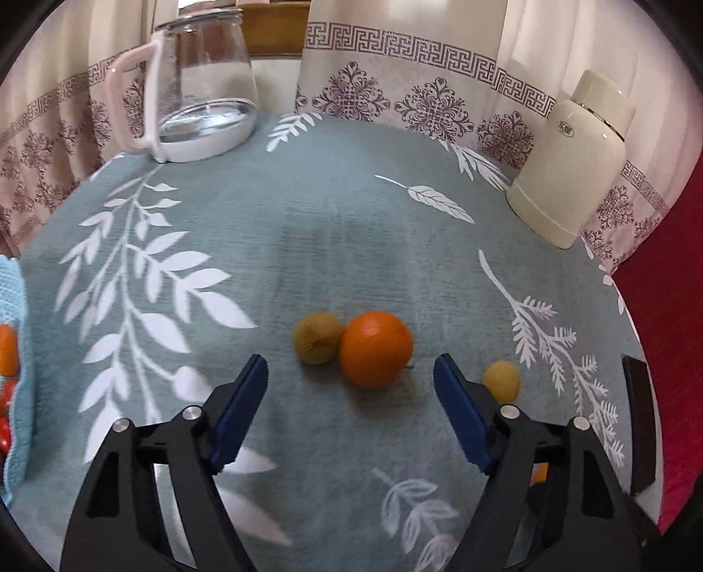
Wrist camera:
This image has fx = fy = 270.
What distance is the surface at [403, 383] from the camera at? About 144 mm.
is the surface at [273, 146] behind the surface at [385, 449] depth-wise Yes.
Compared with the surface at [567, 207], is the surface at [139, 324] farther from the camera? No.
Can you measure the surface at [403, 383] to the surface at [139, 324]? About 167 mm.
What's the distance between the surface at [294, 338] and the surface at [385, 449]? About 75 mm.
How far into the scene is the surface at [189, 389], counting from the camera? About 119 mm.
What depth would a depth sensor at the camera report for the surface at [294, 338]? About 136 mm.
